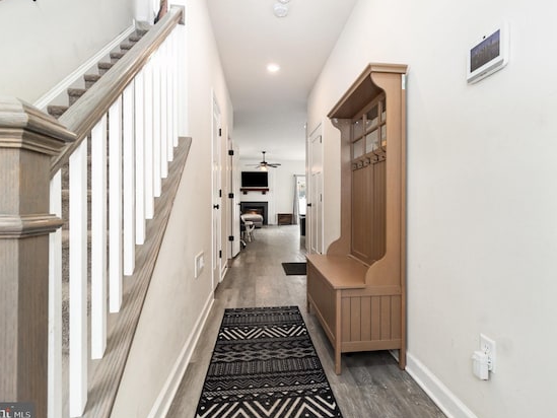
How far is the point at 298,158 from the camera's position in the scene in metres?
11.9

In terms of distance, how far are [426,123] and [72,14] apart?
2.78m

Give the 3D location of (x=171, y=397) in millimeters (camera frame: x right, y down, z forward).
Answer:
(-546, 970, 1514)

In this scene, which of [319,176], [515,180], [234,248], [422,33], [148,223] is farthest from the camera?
[234,248]

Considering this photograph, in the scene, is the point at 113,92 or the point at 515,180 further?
the point at 515,180

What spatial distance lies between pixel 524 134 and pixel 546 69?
8.2 inches

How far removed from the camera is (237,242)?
5.46m

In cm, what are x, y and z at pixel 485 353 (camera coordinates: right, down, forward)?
(85, 60, 116)

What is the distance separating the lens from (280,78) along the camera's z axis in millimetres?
4241

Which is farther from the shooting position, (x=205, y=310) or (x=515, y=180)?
(x=205, y=310)

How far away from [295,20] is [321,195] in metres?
2.14

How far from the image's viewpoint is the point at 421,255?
1.61 metres

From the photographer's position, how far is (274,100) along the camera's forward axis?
5172 millimetres

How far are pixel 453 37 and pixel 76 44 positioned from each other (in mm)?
2736

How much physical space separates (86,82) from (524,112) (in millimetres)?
2787

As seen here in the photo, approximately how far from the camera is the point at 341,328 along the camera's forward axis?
67.3 inches

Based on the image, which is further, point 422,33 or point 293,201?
point 293,201

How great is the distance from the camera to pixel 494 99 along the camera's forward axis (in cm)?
111

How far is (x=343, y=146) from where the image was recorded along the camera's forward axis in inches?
102

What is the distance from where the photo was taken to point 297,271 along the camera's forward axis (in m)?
4.19

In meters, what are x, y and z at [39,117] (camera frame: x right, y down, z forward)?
(-0.38, -0.14, 0.47)

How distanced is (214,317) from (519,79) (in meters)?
2.58

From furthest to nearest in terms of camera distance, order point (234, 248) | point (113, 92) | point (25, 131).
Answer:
point (234, 248) → point (113, 92) → point (25, 131)
